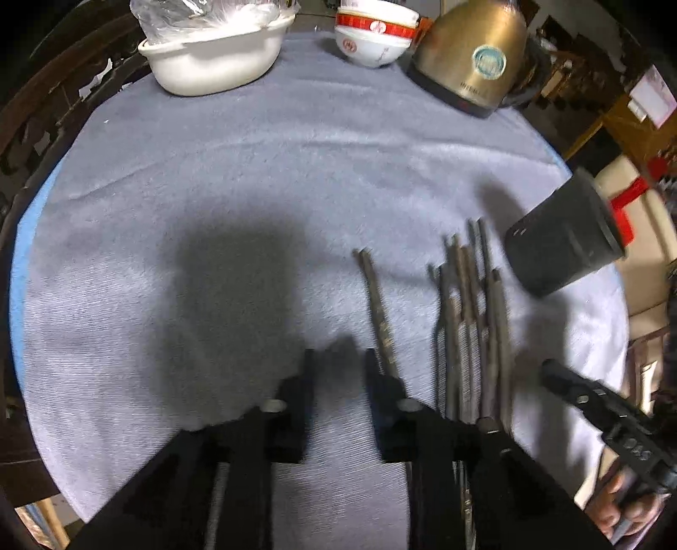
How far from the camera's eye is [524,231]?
15.8cm

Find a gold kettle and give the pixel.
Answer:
(473, 55)

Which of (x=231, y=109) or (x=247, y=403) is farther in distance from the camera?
(x=231, y=109)

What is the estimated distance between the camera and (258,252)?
5.35 inches

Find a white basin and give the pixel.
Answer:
(211,63)

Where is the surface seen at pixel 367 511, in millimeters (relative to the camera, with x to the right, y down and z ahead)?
(16, 119, 102)

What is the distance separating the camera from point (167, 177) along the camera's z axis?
139mm

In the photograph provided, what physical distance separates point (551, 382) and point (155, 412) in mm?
223

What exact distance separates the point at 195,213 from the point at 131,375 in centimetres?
10.0

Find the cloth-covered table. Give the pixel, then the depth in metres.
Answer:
[253,178], 0.152 metres

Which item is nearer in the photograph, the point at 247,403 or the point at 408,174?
the point at 247,403

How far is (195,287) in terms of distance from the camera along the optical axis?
121 mm

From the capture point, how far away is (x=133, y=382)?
0.097 m

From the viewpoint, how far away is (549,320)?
6.84 inches

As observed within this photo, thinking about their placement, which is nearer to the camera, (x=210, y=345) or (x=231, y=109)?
(x=210, y=345)

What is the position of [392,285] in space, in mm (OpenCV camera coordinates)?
(31, -3, 147)

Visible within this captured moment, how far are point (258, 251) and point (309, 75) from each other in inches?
9.41

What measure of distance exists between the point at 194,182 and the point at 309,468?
0.594 feet

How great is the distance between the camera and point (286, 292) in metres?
0.132

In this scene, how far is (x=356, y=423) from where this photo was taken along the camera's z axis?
11.8 centimetres
